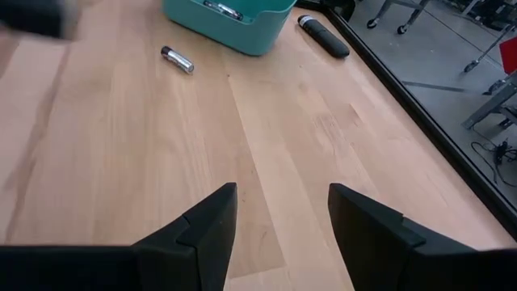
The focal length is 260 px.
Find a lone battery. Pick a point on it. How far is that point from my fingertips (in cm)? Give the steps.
Where the fingertips would meet: at (285, 191), depth ≈ 10.9 cm
Lone battery: at (175, 59), depth ≈ 33.5 cm
Forward = object depth - fingertip depth = 33.5 - 10.9 = 22.6 cm
Right of the fingertips ≈ -11.9 cm
Down from the fingertips ≈ -13.1 cm
Distance = √(forward² + right² + down²) = √(22.6² + (-11.9)² + (-13.1)²) = 28.7 cm
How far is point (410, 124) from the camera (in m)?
0.42
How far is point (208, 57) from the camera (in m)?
0.38
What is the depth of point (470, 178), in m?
0.36
